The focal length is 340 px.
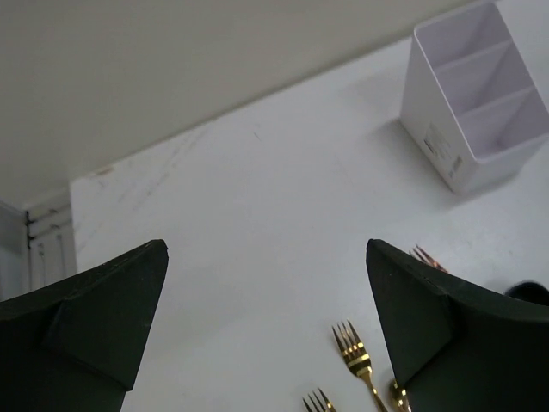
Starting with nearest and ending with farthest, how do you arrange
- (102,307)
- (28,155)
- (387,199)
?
1. (102,307)
2. (387,199)
3. (28,155)

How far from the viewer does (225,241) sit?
1.395ft

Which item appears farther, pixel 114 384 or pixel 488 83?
pixel 488 83

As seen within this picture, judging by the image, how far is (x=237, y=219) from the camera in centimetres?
43.7

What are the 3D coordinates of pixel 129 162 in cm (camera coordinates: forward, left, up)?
(51.6, 22.2, 6.6)

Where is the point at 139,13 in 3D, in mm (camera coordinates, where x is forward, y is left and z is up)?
(368, 147, 211)

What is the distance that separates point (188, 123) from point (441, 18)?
1.172ft

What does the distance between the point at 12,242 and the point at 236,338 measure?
1.315 feet

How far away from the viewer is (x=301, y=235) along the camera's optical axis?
0.411 metres

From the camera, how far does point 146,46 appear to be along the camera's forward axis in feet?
1.313

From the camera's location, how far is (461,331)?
0.239 ft

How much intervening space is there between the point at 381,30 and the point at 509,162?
0.293 metres

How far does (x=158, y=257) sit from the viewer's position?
0.143 metres

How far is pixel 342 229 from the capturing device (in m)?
0.406

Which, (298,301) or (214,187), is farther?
(214,187)

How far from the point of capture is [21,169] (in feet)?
1.532

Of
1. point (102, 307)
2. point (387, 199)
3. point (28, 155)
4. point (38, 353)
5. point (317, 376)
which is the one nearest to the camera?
point (38, 353)

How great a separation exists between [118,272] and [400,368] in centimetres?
9.7

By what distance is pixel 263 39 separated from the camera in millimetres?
455

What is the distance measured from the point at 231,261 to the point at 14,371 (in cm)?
34.7

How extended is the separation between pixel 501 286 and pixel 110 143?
527 mm

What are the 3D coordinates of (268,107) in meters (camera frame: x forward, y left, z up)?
(0.520, 0.010, 0.152)

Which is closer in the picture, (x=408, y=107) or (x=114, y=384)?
(x=114, y=384)
